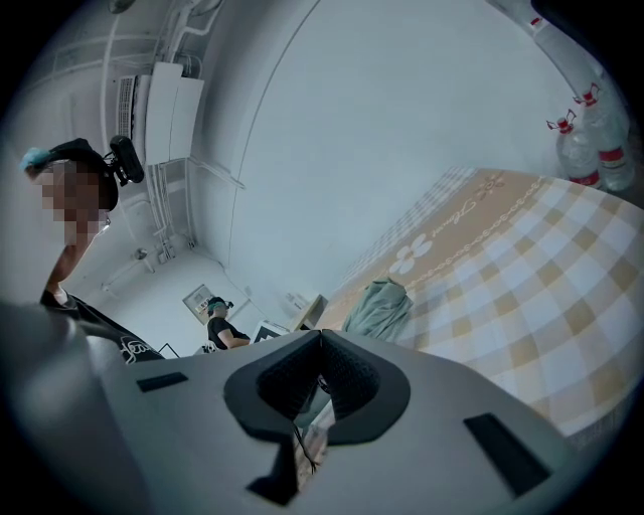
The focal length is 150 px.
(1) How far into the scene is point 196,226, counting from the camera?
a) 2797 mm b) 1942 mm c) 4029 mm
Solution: b
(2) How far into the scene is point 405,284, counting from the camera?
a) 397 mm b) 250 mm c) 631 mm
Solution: a
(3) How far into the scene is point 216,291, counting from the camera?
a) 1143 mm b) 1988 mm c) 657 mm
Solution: b
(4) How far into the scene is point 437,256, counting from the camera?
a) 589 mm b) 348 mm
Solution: b
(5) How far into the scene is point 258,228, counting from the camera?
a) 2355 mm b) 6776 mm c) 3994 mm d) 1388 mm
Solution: d
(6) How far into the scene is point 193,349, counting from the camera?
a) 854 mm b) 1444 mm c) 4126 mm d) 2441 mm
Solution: b
